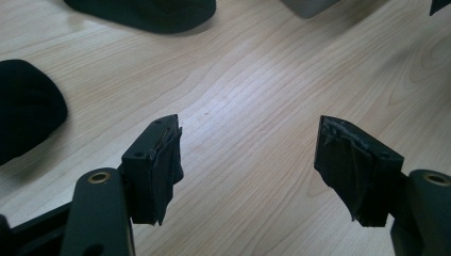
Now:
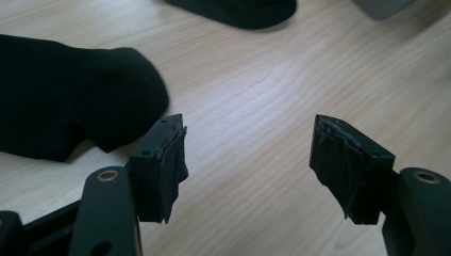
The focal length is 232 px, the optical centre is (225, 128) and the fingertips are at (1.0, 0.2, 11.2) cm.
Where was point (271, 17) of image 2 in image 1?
[189, 20]
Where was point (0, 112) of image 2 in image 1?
out of view
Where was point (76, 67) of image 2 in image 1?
out of view
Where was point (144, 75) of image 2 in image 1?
[32, 89]
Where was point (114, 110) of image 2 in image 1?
out of view
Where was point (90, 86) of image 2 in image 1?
out of view
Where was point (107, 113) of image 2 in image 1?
out of view
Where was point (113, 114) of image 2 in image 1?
out of view
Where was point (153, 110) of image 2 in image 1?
[39, 127]
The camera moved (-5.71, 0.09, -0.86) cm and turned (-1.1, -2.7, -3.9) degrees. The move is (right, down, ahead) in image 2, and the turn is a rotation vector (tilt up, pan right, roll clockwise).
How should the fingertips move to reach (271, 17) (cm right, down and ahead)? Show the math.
In image 1: (189, 20)
Lens distortion: small
Corrected for the turn = (189, 20) rotated by (1.1, 2.7, 3.9) degrees = (207, 13)
Parallax in x = 207 - 271 = -64 px
Pixels from centre = 207 - 225 = -18 px
Depth = (focal length * move right - pixels from centre * move ahead) / parallax = (232 * (-5.71) - (-18) * (-0.86)) / (-64) = (-1324.72 - 15.48) / (-64) = -1340.2 / (-64) = 20.9 cm
Right of the camera = (x - centre x) * depth / focal length = (271 - 225) * 20.9 / 232 = 4.1 cm
Down from the camera = (y - centre y) * depth / focal length = (17 - 128) * 20.9 / 232 = -10.0 cm
Offset = (right, down, depth) - fingertips = (4.1, -10.0, 20.9) - (1.0, 0.2, 11.2) = (3.1, -10.2, 9.7) cm
Between the fingers? no
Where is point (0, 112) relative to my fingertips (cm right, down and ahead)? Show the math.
In image 1: out of view, so can't triangulate
Depth by eye ≈ 14.2 cm
Right of the camera = (x - centre x) * depth / focal length = (0 - 225) * 14.2 / 232 = -13.8 cm
Down from the camera = (y - centre y) * depth / focal length = (112 - 128) * 14.2 / 232 = -1.0 cm
Offset = (right, down, depth) - fingertips = (-13.8, -1.0, 14.2) - (1.0, 0.2, 11.2) = (-14.8, -1.2, 3.0) cm
Between the fingers? no
